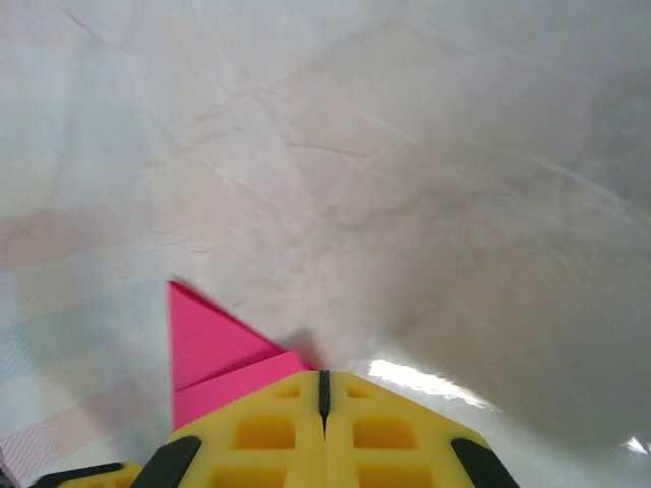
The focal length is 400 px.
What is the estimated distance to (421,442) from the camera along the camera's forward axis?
62 millimetres

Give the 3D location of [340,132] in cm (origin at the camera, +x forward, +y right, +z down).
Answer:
(9.8, 0.5, -2.8)

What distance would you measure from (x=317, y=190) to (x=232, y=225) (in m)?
0.039

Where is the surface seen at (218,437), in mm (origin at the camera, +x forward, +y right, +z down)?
(64, -17, 31)

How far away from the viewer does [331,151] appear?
101 millimetres

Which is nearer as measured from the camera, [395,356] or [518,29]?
[518,29]

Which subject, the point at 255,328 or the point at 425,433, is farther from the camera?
the point at 255,328

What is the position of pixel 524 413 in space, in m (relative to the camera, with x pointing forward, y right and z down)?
(0.085, 0.044, 0.036)

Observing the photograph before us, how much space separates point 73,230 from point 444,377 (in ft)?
0.705

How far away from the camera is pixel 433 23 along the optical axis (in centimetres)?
7.9

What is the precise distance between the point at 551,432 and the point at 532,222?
0.044m

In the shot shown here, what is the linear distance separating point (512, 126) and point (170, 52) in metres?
0.112

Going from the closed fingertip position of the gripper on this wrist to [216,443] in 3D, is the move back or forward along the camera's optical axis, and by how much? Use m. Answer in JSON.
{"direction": "back", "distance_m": 0.031}

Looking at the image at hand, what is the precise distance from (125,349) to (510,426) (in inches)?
7.67

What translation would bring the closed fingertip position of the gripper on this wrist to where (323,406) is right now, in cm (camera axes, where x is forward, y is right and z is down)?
(-1.9, -0.1, -0.5)

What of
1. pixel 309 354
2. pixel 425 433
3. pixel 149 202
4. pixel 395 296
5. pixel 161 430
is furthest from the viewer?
pixel 161 430

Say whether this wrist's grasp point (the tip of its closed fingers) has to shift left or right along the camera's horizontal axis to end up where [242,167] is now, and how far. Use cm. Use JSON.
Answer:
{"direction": "left", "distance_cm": 2.5}

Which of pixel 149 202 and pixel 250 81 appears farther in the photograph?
pixel 149 202

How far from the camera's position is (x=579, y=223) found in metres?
0.071

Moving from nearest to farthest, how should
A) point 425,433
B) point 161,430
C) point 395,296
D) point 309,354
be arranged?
point 425,433 < point 395,296 < point 309,354 < point 161,430

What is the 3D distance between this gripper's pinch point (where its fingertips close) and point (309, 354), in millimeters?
31

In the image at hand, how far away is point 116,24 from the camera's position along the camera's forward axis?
0.489 ft

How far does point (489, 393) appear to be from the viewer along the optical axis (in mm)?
89

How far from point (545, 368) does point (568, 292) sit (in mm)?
17

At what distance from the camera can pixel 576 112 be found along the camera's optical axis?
67 mm

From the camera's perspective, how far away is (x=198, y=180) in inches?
5.45

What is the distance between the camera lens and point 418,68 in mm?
82
